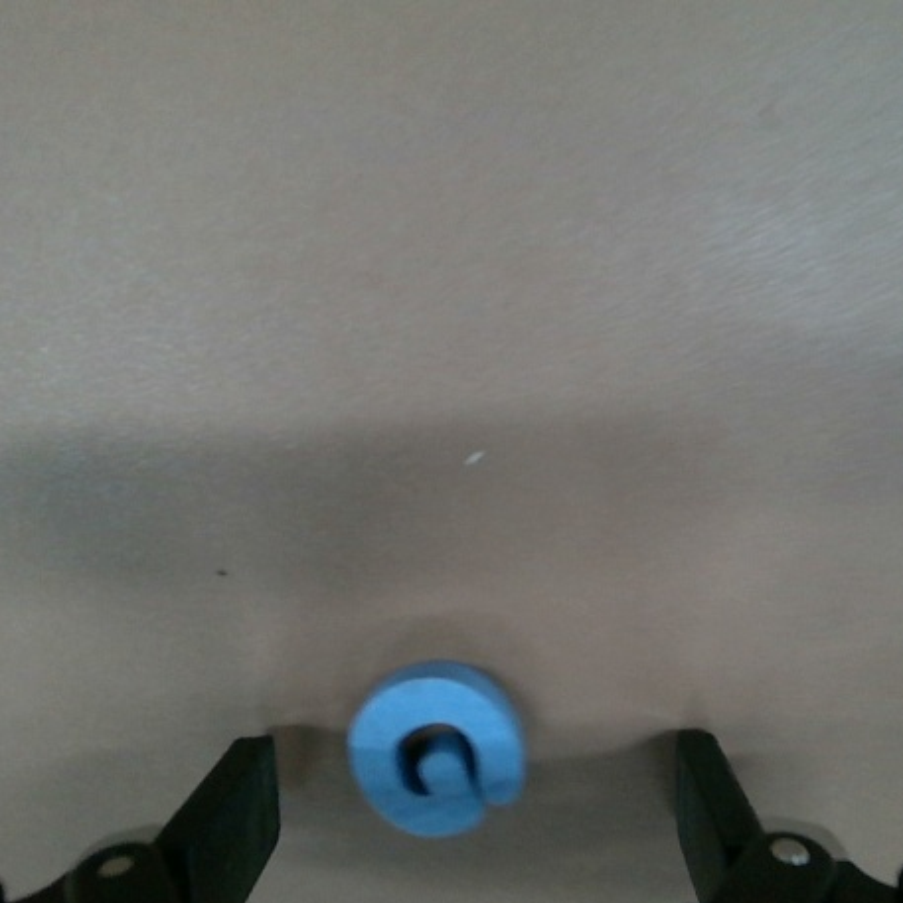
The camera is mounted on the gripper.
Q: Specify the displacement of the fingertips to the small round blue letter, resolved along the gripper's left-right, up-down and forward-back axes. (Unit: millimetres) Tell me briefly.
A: Move 6 mm left, 11 mm up and 19 mm back.
